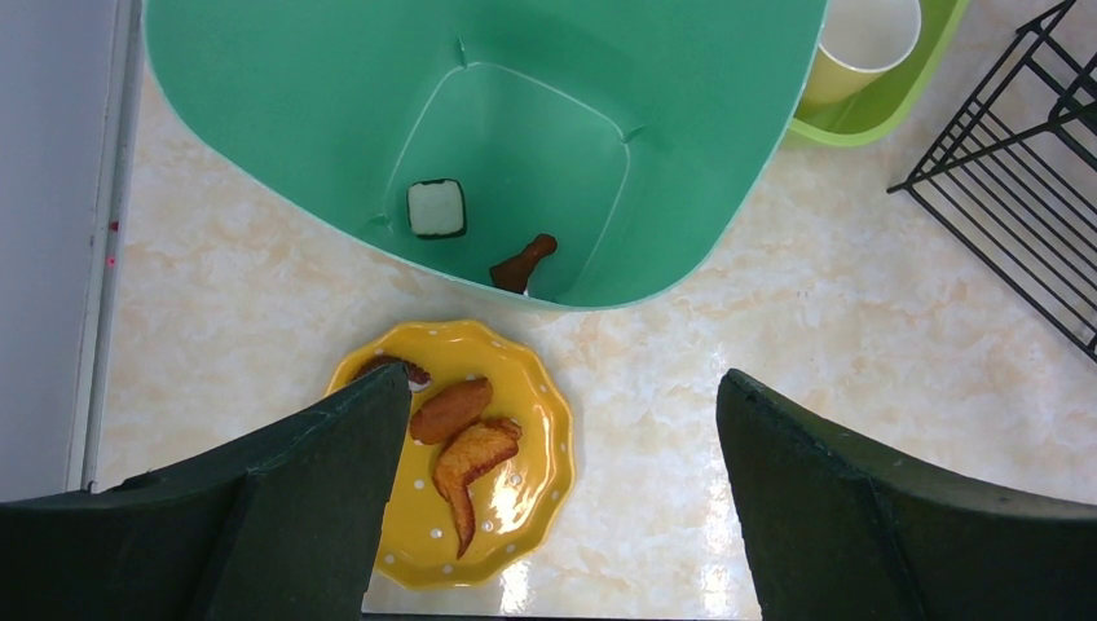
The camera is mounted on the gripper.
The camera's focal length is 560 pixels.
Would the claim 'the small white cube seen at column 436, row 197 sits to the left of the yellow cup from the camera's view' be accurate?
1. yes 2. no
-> 1
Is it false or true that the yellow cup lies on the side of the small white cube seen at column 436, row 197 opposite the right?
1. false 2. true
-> 1
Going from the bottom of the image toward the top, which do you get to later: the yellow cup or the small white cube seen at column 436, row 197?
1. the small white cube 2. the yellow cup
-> 2
